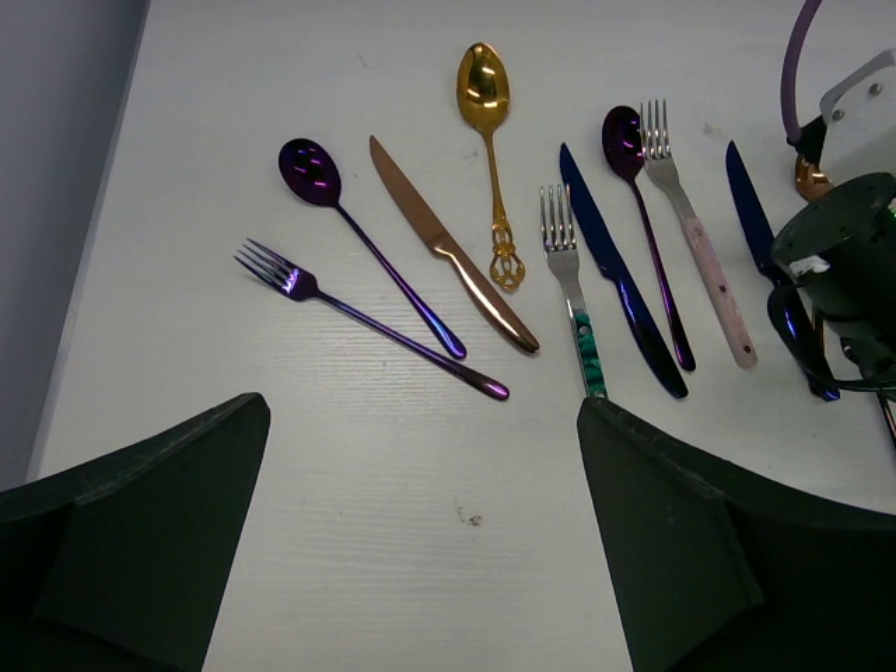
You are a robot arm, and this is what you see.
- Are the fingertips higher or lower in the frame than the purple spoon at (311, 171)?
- lower
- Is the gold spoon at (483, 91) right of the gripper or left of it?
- right
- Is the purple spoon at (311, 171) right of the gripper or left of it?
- left
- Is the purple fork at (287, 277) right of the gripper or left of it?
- left
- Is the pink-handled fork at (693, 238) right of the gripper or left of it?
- right
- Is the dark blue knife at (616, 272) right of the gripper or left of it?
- right
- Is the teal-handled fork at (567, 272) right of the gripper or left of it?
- right
